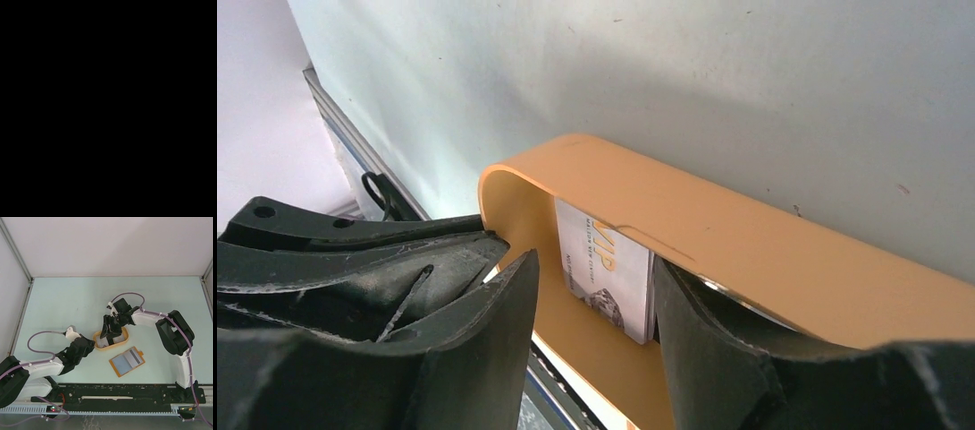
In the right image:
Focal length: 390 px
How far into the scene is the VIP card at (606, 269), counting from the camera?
6.5 inches
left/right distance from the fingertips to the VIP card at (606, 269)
right: 0.2 inches
